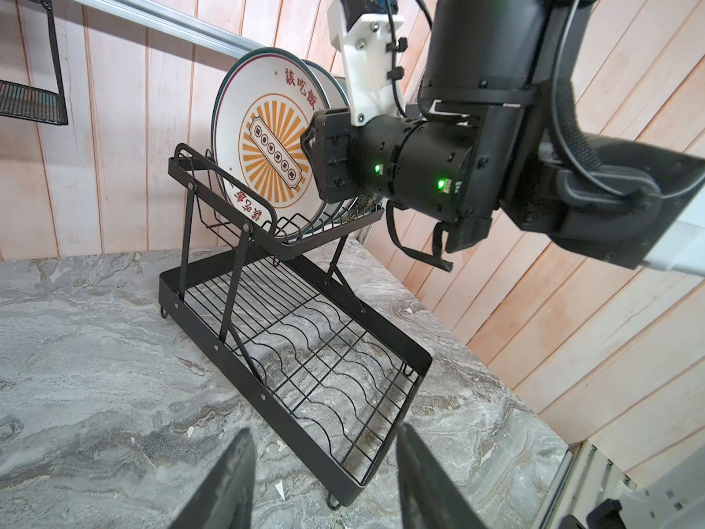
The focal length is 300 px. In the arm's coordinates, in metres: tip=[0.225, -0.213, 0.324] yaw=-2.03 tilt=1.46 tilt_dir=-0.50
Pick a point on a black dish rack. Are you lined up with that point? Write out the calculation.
Black dish rack: at (263, 398)
Where the gripper would land if lowered vertically: below the picture
Offset right in the picture: about 0.002 m
Offset up in the picture: about 0.186 m
Picture right, in the arm's axes = (cos(yaw), sin(yaw)) = (cos(-2.03), sin(-2.03)) = (-0.443, -0.896)
Picture up, in the arm's axes = (-sin(yaw), cos(yaw)) = (0.896, -0.443)
Move = offset right * picture right + offset up * picture up = 0.002 * (-0.443, -0.896) + 0.186 * (0.896, -0.443) = (0.166, -0.084) m
Goal = tip + move = (0.225, -0.213) + (0.166, -0.084) = (0.391, -0.297) m
Distance to move = sqrt(0.166^2 + (-0.084)^2) = 0.186 m
Lined up (within 0.02 m)? 0.186 >= 0.02, so no
